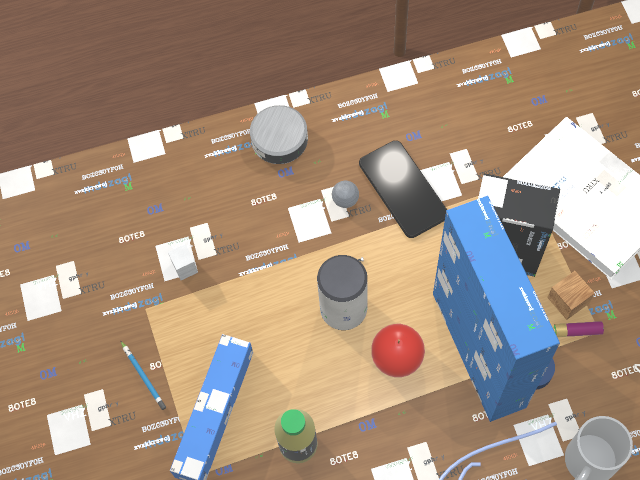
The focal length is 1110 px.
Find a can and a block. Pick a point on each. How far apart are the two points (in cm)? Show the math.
Can: at (279, 134), depth ≈ 163.7 cm
Block: at (183, 262), depth ≈ 155.4 cm
Offset across the image ≈ 22.8 cm
Depth offset = 163.7 − 155.4 = 8.3 cm
Total distance = √(offset across the image² + depth offset²) = √(22.8² + 8.3²) = 24.3 cm
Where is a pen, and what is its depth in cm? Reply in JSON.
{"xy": [143, 376], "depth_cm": 152.5}
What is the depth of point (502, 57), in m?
1.717
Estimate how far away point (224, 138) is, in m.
1.677
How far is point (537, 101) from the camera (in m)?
1.684
